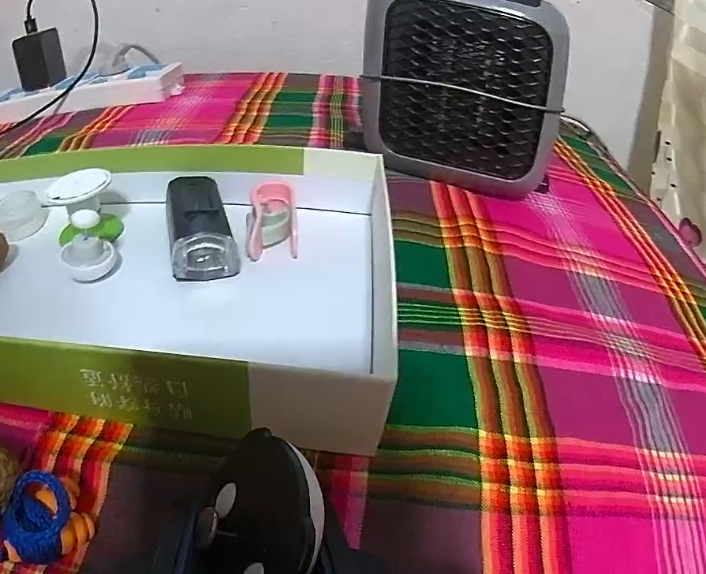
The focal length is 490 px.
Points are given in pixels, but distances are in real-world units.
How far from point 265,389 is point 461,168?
20.4 centimetres

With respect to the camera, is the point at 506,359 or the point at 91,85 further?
the point at 91,85

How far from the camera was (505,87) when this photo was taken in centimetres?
24.5

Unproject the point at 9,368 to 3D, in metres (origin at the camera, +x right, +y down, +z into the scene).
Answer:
(-0.105, 0.021, 0.121)

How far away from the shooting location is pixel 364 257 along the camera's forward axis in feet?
0.721

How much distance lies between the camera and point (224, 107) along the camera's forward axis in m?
0.397

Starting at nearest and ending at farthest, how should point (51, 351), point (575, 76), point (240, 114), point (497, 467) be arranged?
point (51, 351), point (497, 467), point (240, 114), point (575, 76)

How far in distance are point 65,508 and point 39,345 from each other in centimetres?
4.7

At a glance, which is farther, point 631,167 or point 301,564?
point 631,167

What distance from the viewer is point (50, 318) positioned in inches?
6.76

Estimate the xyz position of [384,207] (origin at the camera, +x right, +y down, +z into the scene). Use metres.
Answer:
(0.013, -0.032, 0.192)

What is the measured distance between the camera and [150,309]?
180mm

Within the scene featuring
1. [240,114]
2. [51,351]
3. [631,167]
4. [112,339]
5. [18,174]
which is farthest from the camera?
[631,167]

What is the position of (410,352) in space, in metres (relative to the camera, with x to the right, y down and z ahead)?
(0.021, 0.023, 0.177)

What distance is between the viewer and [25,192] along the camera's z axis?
0.722ft

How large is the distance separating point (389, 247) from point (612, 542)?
0.401 feet

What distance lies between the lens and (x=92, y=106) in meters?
0.406

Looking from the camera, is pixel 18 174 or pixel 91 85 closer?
pixel 18 174

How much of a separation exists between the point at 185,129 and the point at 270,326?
0.238m

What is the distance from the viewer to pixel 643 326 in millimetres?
216

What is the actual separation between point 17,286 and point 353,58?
19.14 inches

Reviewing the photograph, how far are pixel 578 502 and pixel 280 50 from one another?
0.564 metres

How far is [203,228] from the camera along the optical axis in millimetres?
192
